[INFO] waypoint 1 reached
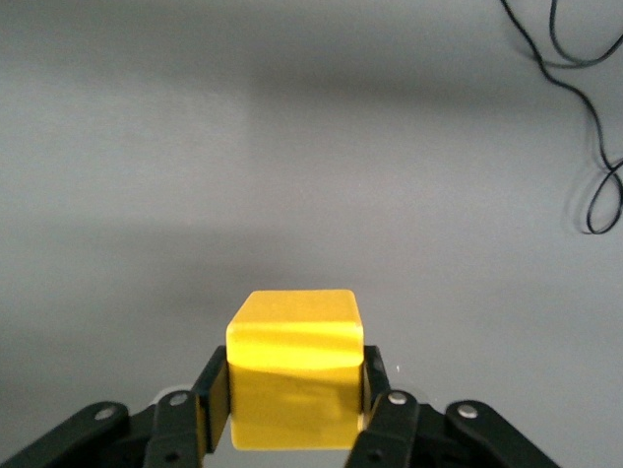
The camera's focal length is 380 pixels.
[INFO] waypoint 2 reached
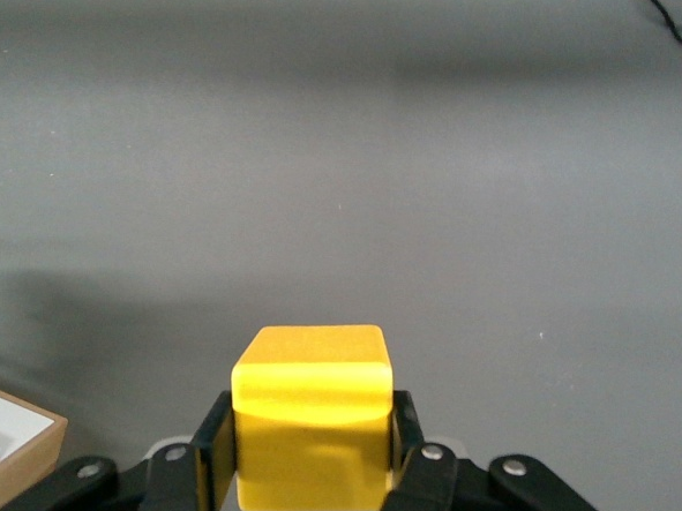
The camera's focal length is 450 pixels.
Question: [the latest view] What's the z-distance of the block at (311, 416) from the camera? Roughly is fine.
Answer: About 14 centimetres from the camera.

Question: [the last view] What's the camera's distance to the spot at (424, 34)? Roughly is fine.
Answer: It's roughly 52 centimetres from the lens.

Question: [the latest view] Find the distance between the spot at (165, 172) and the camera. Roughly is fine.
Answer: 58 centimetres from the camera.

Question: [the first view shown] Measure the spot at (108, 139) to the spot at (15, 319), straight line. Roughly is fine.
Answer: Looks like 26 centimetres.

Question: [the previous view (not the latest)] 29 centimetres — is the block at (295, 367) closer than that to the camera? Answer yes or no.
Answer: Yes

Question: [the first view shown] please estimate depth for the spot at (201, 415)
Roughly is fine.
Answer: Maybe 12 centimetres.

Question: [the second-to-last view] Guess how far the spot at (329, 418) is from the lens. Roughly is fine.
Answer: Approximately 14 centimetres.

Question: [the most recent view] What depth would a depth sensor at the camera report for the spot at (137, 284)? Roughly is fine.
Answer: The depth is 62 centimetres.

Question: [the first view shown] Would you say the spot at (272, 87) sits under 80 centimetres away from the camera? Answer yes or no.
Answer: Yes

